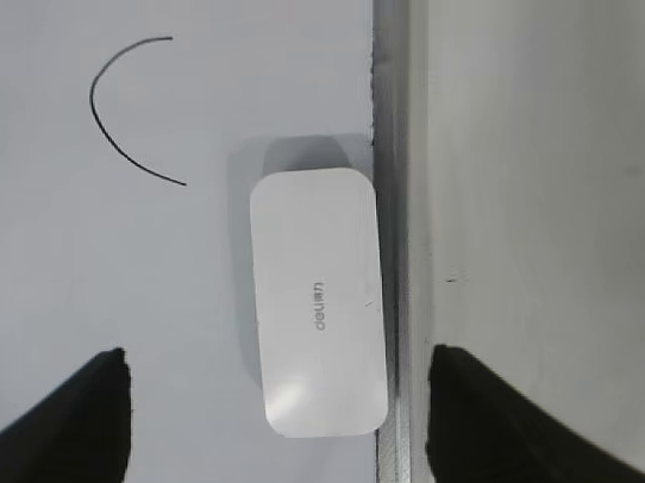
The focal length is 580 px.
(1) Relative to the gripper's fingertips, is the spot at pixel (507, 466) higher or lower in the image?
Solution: Lower.
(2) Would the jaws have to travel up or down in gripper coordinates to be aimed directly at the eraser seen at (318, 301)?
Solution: Down.
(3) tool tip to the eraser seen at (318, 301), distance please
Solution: 15 centimeters.
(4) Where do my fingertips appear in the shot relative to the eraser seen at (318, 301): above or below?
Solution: Below.
